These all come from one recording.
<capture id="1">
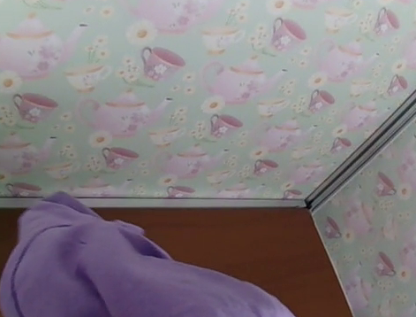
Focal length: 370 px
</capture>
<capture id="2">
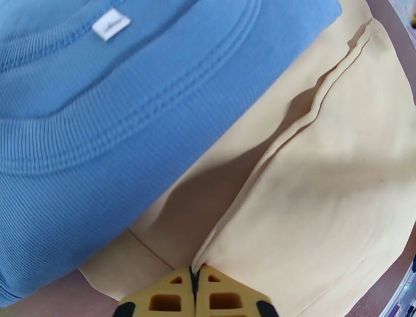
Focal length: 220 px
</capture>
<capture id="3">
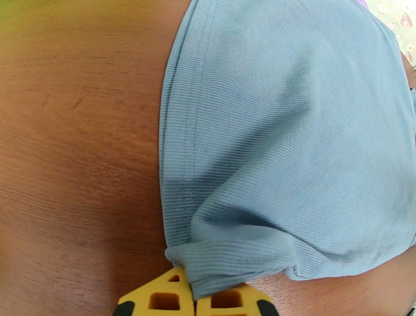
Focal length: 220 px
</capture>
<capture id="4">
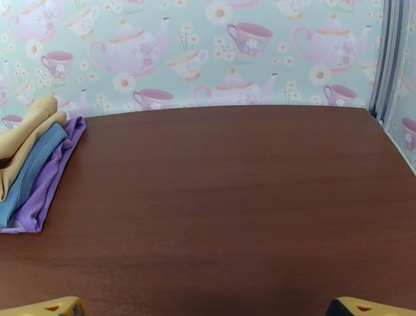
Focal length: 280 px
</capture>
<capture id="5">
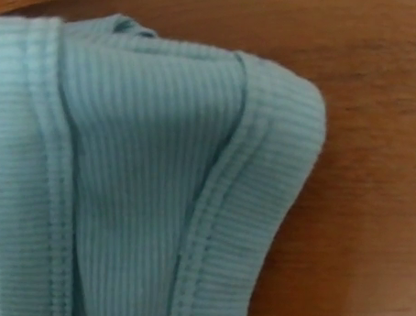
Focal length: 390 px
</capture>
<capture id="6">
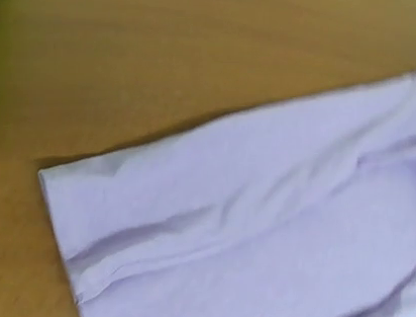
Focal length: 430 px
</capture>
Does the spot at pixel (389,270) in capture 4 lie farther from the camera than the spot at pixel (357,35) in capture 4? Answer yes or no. No.
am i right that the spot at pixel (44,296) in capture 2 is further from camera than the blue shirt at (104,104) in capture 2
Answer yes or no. Yes.
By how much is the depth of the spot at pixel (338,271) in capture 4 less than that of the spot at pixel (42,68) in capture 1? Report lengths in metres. 0.250 meters.
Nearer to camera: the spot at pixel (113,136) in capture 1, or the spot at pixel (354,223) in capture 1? The spot at pixel (113,136) in capture 1.
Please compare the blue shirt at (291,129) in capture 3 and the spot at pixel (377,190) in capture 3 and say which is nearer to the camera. The blue shirt at (291,129) in capture 3.
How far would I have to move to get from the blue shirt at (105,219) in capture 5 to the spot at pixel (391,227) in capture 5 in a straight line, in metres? Around 0.065 meters.
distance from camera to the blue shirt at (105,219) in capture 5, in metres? Around 0.070 meters.
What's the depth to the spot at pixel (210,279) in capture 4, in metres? Around 0.196 meters.
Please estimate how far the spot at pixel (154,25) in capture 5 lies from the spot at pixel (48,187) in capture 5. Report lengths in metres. Around 0.045 meters.
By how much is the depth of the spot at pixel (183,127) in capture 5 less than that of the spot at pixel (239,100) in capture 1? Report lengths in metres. 0.544 meters.
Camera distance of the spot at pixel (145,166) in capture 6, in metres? Around 0.327 meters.
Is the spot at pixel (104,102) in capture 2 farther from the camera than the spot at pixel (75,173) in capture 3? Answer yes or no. No.
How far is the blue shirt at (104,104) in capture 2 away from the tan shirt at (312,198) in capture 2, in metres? Around 0.106 meters.
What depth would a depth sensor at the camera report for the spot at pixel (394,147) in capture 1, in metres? Around 0.798 meters.
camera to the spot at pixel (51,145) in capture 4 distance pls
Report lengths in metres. Around 0.293 meters.
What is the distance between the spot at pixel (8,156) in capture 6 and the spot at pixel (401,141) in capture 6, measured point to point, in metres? Around 0.398 meters.
